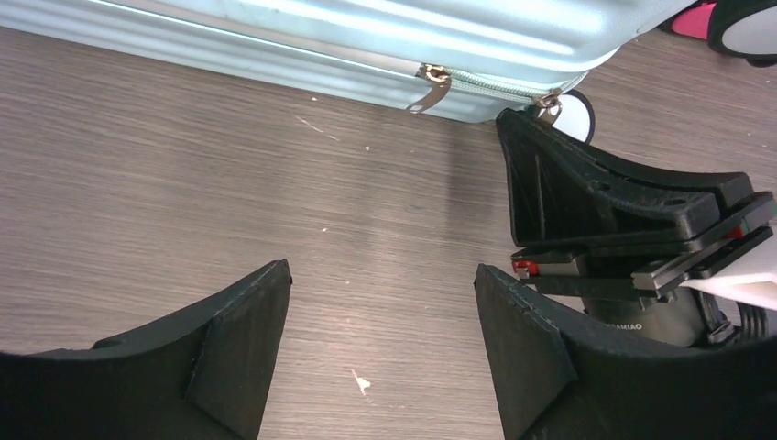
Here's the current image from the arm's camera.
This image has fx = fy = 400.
After the wrist spins the camera half a turn around its viewing axis, where would the caster wheel at (743,29) be relative to the luggage at (454,59): right or left?
left
To push the caster wheel at (743,29) closer to the luggage at (454,59), which way in the camera image should the gripper shove it, left or right?
left
